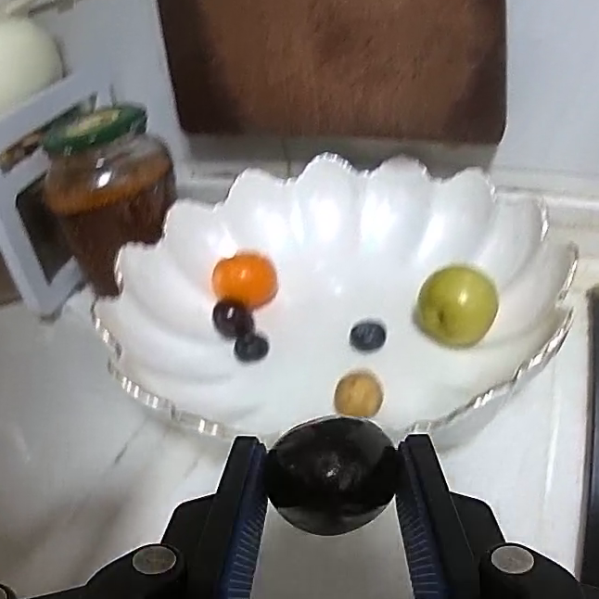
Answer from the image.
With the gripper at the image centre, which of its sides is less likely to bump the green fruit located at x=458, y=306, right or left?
Left.
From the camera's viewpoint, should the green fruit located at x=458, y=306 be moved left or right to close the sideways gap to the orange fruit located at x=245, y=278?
Left.
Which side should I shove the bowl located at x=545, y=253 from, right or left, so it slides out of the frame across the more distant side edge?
Right.
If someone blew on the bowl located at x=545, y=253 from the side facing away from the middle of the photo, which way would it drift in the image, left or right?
Left.
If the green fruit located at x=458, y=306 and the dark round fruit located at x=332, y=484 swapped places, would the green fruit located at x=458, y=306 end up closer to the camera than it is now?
Yes.
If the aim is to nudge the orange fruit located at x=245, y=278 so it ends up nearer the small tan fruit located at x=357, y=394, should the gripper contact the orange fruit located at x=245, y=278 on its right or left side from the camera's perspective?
Left.
